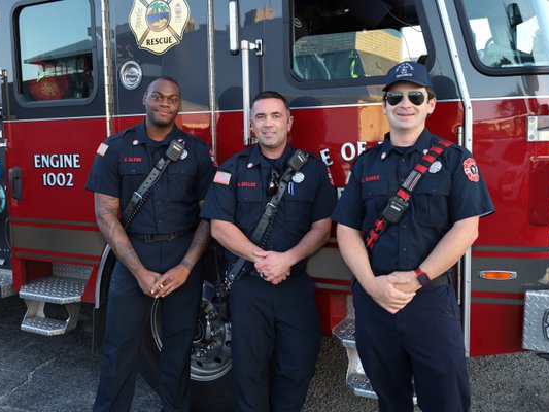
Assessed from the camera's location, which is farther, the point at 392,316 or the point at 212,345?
the point at 212,345

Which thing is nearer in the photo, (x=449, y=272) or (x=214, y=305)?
(x=449, y=272)

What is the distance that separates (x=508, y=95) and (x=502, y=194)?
0.45m

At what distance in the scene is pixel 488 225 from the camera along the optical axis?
2.72m

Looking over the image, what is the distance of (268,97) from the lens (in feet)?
8.84

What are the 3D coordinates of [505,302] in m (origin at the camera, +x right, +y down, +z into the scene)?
(1.08, 0.45, 2.73)

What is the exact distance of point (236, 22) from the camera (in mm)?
3068

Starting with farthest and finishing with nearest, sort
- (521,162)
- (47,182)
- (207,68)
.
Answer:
(47,182) > (207,68) > (521,162)

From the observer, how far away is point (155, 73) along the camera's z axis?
3.34 metres

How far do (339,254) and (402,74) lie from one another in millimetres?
1068

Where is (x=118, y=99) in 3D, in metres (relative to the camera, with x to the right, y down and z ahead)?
(-0.92, -0.63, 3.50)

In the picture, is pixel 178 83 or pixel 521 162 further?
pixel 178 83

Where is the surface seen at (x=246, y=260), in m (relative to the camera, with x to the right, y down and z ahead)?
(-0.13, 0.25, 2.69)

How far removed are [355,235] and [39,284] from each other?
8.25 ft

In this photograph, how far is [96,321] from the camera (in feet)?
11.5

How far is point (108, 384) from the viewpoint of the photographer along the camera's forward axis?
117 inches

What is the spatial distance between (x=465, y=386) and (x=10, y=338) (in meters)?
3.84

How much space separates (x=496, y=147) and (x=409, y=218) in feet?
2.39

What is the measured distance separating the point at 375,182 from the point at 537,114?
3.01ft

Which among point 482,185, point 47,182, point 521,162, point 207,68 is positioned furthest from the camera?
point 47,182

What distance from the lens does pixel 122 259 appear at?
2923mm

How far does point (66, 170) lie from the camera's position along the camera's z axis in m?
3.74

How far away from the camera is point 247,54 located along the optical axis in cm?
302
